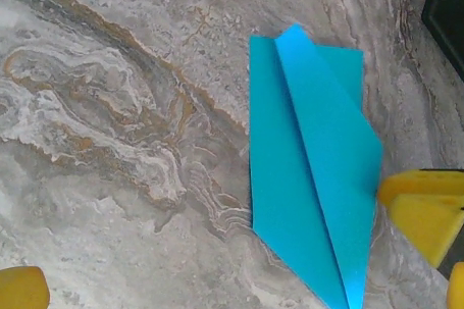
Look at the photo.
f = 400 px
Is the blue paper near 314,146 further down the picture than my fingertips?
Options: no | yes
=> no
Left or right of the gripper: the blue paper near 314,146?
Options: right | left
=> right
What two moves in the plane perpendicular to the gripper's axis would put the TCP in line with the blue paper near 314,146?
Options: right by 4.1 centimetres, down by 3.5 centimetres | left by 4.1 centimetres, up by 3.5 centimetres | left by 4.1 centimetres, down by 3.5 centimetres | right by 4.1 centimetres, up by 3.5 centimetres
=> right by 4.1 centimetres, down by 3.5 centimetres
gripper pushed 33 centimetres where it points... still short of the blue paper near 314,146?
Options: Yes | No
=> No
